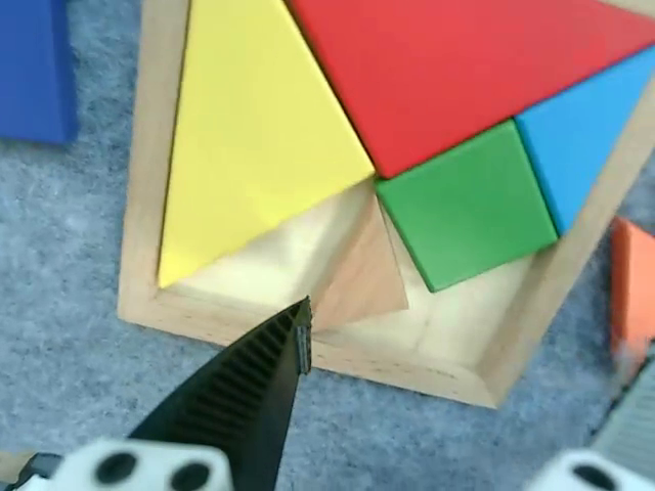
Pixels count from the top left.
- Would it be false to say the green square is to the right of the light blue triangle at <582, 124> from the camera's view?
a: yes
b: no
- a
- In this photo, which edge of the tan triangle at <358, 278> faces toward the green square: left or right?
a: right
b: left
- a
- In normalised coordinates running from -1 at the right edge to +1 at the left edge, is the light blue triangle at <582, 124>'s horizontal coordinate positive or negative?
a: positive
b: negative
- b
- With the camera turning rightward, would whatever is at the centre of the current view leave the shot later or earlier than the big red triangle at <451, 61>?
a: earlier
b: later
- a
- Horizontally speaking, is the big yellow triangle at <255, 132> between the big red triangle at <451, 61> and the right edge of the image?
a: yes
b: no
- b
